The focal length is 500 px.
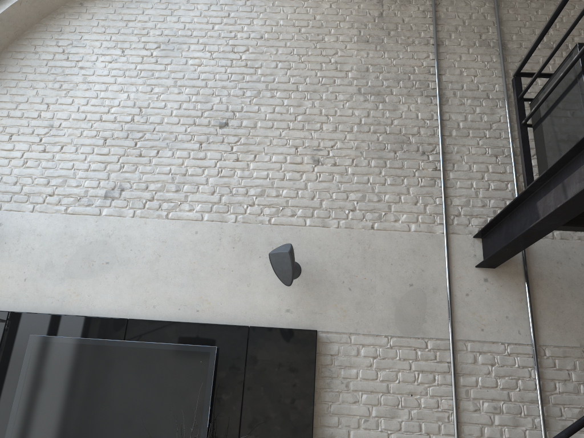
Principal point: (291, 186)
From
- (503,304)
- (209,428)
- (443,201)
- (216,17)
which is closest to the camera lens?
(209,428)

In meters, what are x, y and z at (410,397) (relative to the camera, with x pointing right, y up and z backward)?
(0.81, -1.45, -3.47)

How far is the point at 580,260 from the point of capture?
378 cm

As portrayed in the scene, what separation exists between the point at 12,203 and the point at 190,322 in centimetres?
181

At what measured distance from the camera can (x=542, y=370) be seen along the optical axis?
3.51m

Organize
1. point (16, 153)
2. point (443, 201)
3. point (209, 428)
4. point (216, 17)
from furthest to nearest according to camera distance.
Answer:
point (216, 17) > point (16, 153) > point (443, 201) > point (209, 428)

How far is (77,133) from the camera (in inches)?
169

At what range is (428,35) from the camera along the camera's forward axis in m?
4.59

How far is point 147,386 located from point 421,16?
12.6 ft

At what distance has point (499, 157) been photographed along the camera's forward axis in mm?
4121

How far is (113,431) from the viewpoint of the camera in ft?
10.8

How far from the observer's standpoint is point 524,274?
3.73 m

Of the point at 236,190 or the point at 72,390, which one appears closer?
the point at 72,390

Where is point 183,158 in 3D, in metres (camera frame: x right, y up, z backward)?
(-0.90, 0.23, -4.19)

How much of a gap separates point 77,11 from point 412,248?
3.76 meters

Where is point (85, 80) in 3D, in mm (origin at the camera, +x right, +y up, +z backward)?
(-1842, 943, -4509)

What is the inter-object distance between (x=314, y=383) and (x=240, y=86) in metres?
2.51

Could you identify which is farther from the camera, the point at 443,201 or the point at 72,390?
the point at 443,201

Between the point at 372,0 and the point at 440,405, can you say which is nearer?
the point at 440,405

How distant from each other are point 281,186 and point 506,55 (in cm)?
235

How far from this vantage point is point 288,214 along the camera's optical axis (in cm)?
398

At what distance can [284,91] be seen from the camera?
4.41m

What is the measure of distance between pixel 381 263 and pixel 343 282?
1.06 feet
